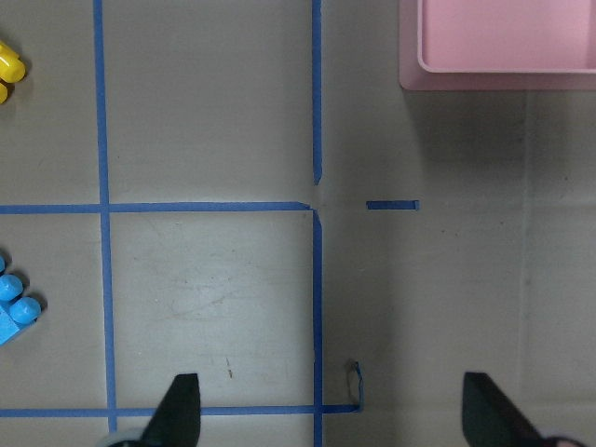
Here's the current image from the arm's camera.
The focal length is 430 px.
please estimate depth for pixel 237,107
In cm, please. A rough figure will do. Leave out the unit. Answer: 48
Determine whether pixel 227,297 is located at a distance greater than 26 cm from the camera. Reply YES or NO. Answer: YES
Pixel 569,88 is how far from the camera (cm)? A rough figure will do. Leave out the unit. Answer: 47
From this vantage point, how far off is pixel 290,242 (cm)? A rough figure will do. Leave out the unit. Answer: 49
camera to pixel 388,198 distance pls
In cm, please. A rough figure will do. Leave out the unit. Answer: 49
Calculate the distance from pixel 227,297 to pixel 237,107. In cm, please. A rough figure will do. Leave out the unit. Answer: 21
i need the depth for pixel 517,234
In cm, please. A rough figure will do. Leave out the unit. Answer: 50
